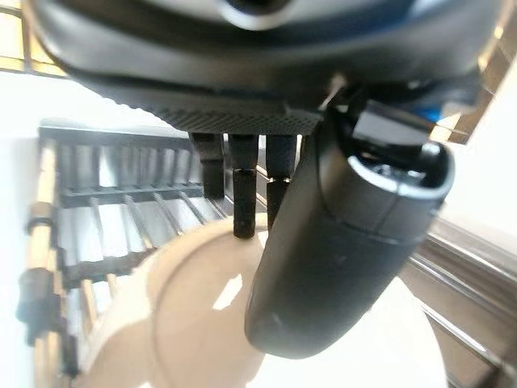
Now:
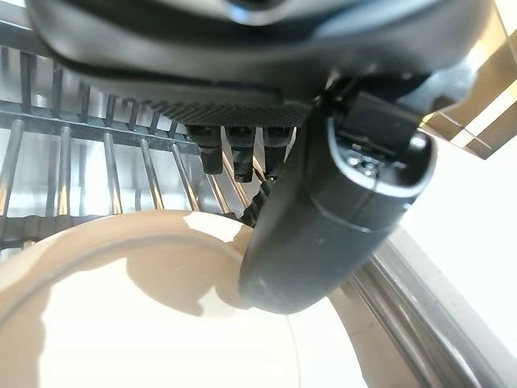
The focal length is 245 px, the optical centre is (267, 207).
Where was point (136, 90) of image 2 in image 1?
on the gripper
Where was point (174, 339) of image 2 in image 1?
hidden
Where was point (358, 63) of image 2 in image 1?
on the gripper
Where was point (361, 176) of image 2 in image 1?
moved
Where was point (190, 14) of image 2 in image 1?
on the gripper
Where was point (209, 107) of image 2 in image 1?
on the gripper
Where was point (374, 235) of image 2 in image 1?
on the gripper
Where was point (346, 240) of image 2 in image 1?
on the gripper
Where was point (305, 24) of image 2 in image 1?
on the gripper
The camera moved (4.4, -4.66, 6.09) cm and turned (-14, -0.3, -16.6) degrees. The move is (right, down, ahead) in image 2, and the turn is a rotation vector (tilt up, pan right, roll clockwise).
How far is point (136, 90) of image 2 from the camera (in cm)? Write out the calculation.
In image 1: it moves with the camera, so can't triangulate
Estimated depth ≈ 5.3 cm
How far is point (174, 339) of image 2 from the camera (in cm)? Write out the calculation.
In image 1: hidden, so can't triangulate
Estimated depth ≈ 11.1 cm
